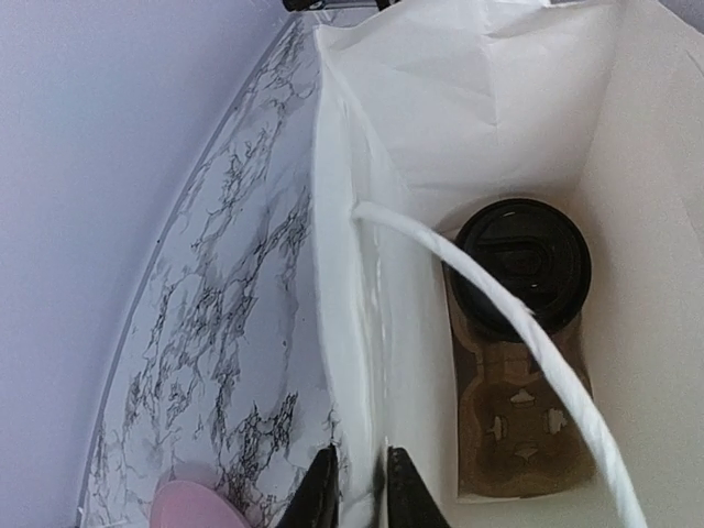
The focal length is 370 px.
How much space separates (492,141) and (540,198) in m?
0.08

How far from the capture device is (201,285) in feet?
1.51

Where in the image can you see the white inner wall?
[363, 330]

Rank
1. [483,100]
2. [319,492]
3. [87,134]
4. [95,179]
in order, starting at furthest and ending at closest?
1. [95,179]
2. [87,134]
3. [483,100]
4. [319,492]

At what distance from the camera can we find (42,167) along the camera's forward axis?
0.35m

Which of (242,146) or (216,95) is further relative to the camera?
(216,95)

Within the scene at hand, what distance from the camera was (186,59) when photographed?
1.537 ft

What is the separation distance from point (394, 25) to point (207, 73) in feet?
1.74

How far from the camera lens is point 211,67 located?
511 millimetres

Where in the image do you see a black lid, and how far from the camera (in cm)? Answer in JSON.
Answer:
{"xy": [523, 264], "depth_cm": 20.1}

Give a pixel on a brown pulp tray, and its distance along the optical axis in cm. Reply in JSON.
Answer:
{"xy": [517, 429], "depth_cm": 25.7}

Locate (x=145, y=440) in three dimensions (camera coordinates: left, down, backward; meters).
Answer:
(0.306, 0.243, -0.436)

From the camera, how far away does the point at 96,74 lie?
36.2 centimetres

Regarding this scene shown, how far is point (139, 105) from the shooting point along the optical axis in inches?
17.16

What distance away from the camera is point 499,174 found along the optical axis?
0.19 metres

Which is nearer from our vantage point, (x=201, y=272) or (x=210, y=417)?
(x=210, y=417)

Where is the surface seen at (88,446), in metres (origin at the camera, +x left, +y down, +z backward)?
(0.481, 0.310, -0.490)

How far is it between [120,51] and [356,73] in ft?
1.55

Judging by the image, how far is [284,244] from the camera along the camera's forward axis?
0.42 m

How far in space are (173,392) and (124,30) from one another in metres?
0.50
